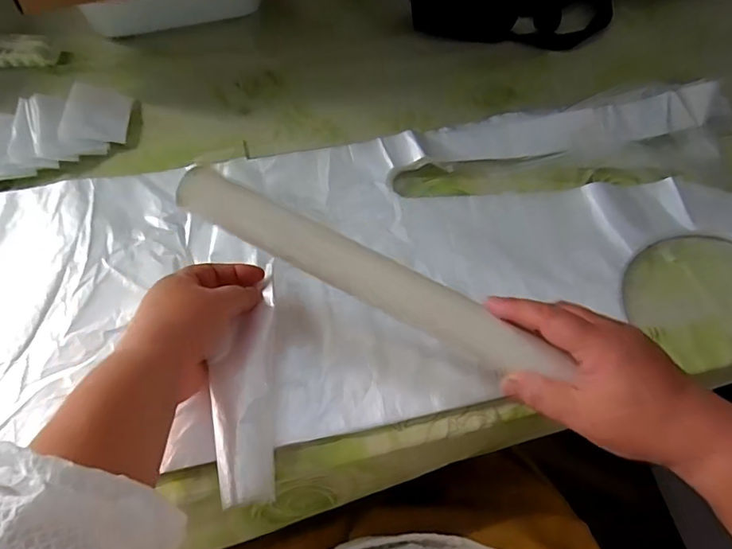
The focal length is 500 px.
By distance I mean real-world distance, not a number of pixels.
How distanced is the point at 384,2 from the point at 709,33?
442mm

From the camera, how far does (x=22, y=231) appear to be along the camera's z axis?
0.49 metres

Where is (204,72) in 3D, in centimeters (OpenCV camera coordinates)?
(-20.8, -26.1, 64.3)

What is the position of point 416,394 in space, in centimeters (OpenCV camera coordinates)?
(4.2, 9.9, 41.1)

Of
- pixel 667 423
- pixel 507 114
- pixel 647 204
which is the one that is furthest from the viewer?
pixel 507 114

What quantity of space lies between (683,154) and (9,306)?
0.70m

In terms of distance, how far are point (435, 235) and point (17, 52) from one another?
1.879ft

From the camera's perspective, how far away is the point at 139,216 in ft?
1.64

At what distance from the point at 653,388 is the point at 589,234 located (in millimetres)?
223

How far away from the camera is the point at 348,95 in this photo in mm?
624

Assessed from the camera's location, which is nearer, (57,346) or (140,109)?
(57,346)

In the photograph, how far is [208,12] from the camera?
27.35 inches

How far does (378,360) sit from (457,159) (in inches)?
9.79

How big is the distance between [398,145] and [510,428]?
31.2cm

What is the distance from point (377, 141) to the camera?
55.3cm

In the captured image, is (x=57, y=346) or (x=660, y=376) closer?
(x=660, y=376)

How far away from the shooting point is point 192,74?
64.0 centimetres

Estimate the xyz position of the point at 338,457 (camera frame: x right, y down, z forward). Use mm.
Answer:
(-21, 143, 389)

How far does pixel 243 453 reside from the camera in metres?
0.35

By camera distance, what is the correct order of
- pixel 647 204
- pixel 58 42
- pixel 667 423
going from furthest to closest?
pixel 58 42 → pixel 647 204 → pixel 667 423

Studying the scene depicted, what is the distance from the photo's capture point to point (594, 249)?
19.17 inches

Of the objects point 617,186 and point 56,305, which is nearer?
point 56,305

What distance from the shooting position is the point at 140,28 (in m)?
0.67
